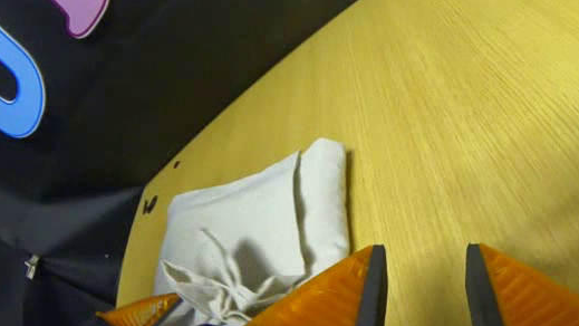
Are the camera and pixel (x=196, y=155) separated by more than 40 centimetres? Yep
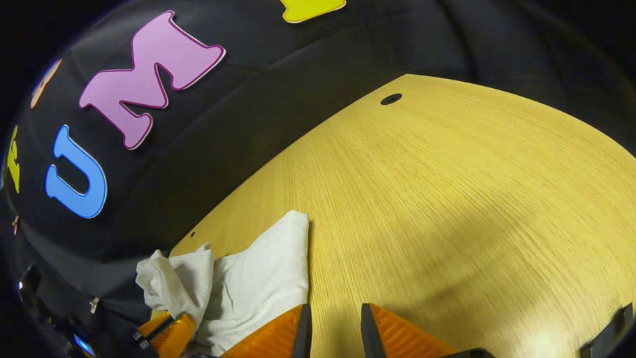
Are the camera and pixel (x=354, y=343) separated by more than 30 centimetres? Nope
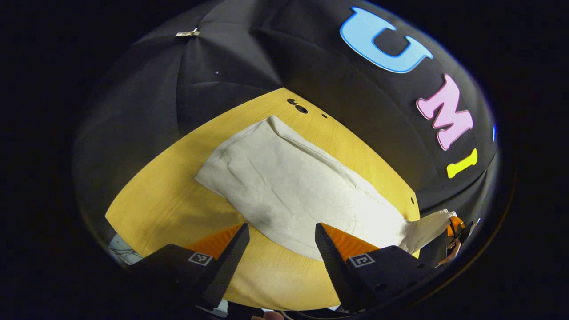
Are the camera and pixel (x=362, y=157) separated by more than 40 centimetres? Yep
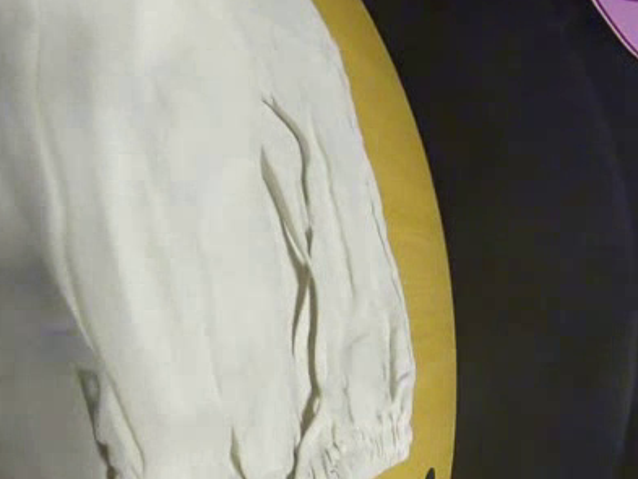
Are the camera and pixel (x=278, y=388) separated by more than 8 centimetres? Yep
